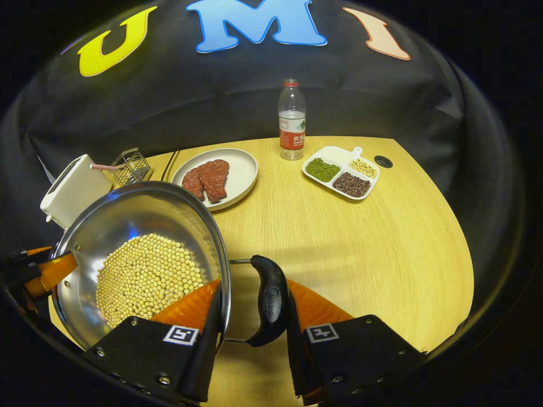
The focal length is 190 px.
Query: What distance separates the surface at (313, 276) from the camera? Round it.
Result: About 25 cm
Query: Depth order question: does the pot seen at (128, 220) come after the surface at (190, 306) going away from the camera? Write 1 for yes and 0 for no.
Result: 1
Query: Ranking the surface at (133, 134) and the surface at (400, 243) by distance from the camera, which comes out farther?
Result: The surface at (133, 134)
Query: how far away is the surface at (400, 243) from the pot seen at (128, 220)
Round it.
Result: About 45 cm
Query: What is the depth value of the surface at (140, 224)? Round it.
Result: About 20 cm
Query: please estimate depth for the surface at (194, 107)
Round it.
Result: About 42 cm
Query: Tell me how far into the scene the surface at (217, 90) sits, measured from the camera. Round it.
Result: About 39 cm
